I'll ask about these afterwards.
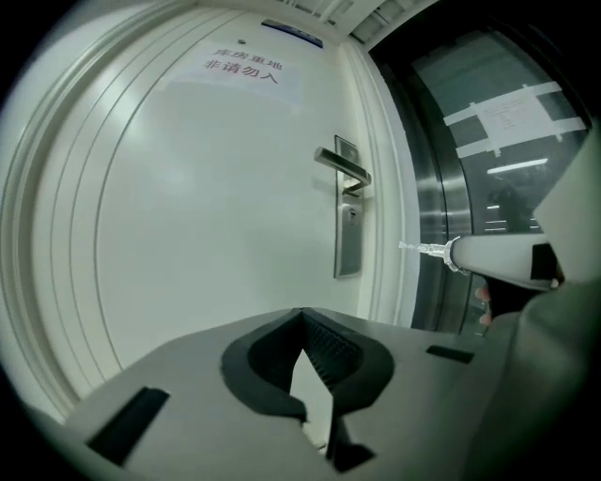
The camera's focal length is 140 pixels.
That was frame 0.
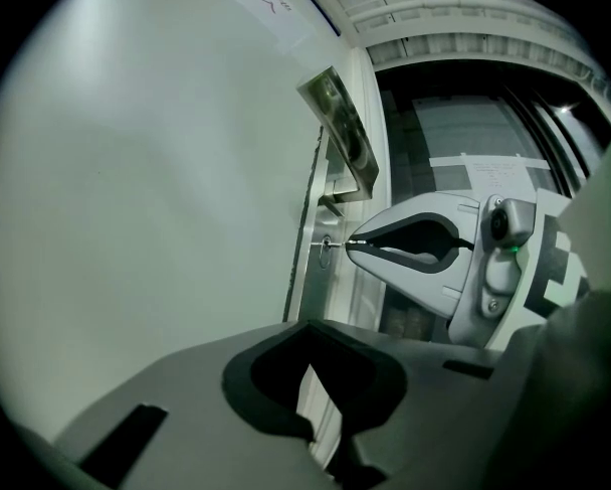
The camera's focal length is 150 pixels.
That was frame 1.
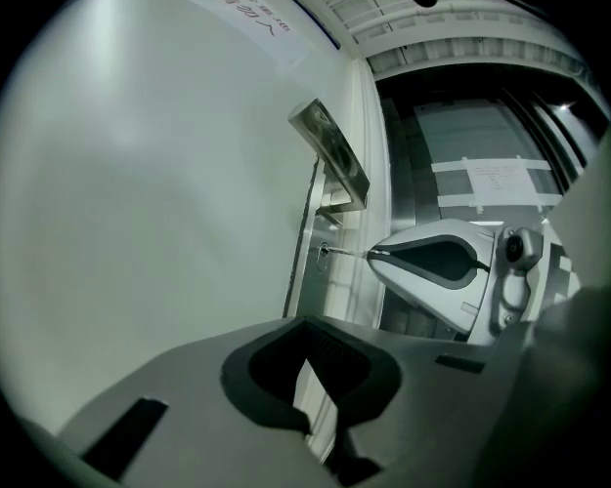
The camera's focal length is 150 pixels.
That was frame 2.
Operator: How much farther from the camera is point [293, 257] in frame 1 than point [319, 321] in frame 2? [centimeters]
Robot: 5.0 centimeters
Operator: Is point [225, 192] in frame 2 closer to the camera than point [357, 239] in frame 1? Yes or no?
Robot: Yes
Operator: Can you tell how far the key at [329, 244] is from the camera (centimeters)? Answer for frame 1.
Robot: 17.4 centimeters
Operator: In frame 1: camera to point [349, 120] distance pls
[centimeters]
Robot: 8.4 centimeters
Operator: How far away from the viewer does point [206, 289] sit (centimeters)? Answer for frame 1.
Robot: 8.1 centimeters
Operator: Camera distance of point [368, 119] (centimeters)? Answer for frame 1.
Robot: 27.2 centimeters
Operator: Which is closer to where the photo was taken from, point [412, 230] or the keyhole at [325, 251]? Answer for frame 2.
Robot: Point [412, 230]
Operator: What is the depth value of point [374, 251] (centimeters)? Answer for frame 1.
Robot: 12.2 centimeters
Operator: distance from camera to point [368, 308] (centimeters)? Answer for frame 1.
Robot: 22.8 centimeters
